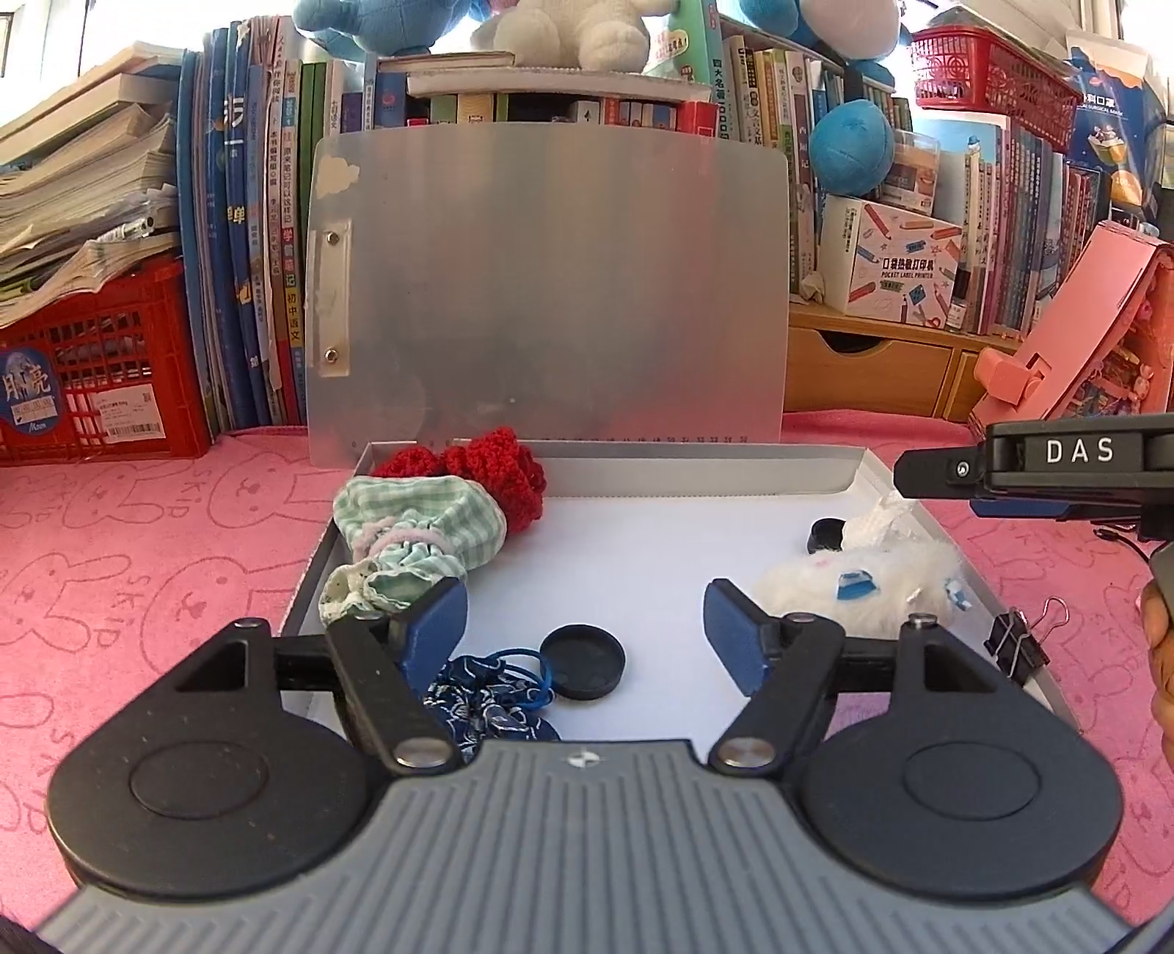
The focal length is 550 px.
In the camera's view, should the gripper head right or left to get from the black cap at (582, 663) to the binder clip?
right
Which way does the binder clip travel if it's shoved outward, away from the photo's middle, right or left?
right
